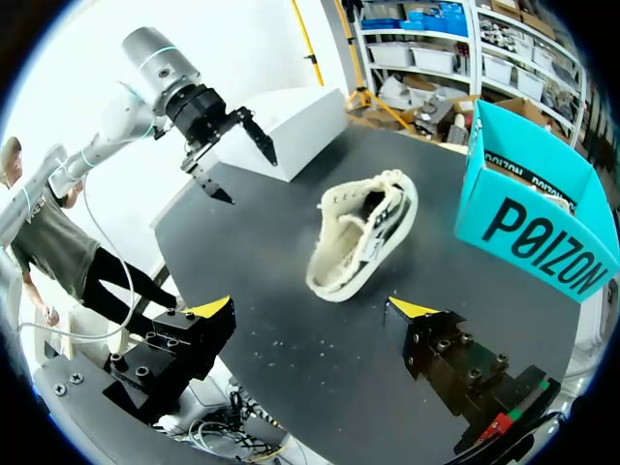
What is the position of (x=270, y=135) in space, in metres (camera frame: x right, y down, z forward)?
(-0.086, -0.202, 0.395)

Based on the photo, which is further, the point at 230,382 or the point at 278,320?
the point at 230,382

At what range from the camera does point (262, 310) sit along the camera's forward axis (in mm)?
322

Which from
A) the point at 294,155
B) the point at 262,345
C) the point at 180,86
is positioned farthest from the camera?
the point at 294,155

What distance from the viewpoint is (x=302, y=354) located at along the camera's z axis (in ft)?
0.862

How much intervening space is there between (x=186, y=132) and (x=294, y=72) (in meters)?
1.992

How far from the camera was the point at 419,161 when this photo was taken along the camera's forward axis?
41.5 cm

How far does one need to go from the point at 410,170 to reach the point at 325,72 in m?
2.199

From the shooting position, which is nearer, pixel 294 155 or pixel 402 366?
pixel 402 366

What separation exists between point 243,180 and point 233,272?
0.297 metres

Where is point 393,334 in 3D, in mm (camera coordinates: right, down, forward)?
(46, 58, 96)

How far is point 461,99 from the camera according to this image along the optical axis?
1146 mm

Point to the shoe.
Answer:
(362, 232)

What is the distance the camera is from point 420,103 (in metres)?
1.657

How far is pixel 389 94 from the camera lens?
1943 mm

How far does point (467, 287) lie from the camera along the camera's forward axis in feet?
0.785

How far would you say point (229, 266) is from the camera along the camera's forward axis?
0.396 m

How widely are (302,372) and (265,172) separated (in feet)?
1.559
